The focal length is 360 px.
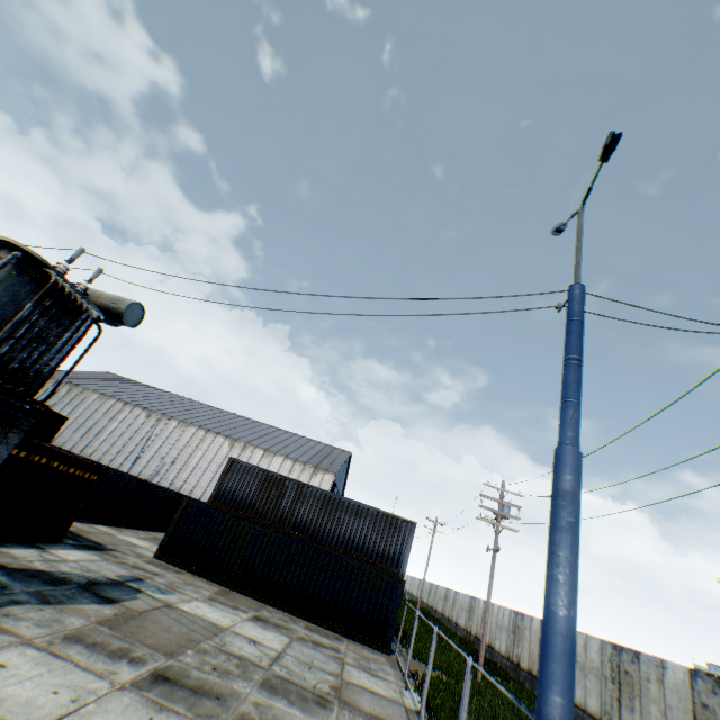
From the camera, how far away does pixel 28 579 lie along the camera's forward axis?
9.45m

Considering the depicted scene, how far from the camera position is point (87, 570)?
12.0 m

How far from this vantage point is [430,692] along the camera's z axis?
1252 centimetres

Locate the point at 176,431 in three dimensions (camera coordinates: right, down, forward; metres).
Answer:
(-25.15, 9.77, 49.22)

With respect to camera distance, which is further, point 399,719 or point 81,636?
point 399,719

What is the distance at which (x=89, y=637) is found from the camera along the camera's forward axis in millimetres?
7652

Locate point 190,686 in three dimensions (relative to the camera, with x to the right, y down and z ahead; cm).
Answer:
(-339, 654, 720)

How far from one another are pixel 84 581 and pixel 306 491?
12181 millimetres

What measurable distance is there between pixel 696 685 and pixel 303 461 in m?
40.8

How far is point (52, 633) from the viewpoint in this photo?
23.7ft

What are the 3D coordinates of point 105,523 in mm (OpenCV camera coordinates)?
(-15959, 10252, 22547)

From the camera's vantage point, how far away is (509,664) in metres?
23.6

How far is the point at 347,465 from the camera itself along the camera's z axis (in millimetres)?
60531

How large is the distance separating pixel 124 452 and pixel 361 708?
1907 inches

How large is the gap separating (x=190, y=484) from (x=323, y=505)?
3056cm

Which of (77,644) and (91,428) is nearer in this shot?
(77,644)

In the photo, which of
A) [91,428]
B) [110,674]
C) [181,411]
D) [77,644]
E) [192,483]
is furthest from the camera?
[181,411]

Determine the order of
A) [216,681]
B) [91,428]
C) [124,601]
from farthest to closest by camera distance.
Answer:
[91,428] → [124,601] → [216,681]

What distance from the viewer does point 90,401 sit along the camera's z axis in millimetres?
51312

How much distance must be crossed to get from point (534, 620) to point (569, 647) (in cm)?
2459

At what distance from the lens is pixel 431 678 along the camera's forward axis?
47.0 feet

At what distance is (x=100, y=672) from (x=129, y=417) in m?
51.4

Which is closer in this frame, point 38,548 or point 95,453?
point 38,548
